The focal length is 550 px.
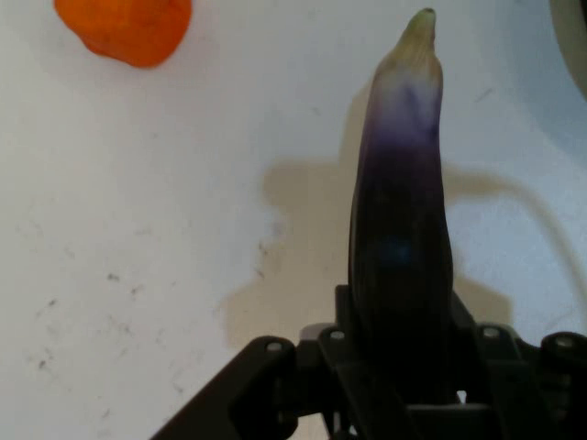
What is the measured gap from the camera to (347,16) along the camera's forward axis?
0.955 feet

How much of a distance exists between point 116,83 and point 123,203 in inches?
2.72

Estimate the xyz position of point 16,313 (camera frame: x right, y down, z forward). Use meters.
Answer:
(-0.164, 0.056, 0.330)

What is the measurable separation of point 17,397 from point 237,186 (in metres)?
0.182

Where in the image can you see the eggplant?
(400, 229)

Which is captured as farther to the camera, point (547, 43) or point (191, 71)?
point (191, 71)

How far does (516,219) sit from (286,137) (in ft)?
0.404

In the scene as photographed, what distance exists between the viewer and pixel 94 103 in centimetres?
32.2

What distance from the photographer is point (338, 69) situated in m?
0.291

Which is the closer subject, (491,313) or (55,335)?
(491,313)

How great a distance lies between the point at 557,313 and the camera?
267 mm

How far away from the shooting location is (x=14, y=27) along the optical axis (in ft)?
1.097

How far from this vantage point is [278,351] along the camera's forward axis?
0.436 ft

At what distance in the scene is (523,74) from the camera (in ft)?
0.892

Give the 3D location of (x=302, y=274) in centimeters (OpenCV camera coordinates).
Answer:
(0.4, 2.9, 29.3)

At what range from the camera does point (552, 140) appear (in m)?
0.268

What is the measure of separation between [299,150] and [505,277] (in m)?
0.121
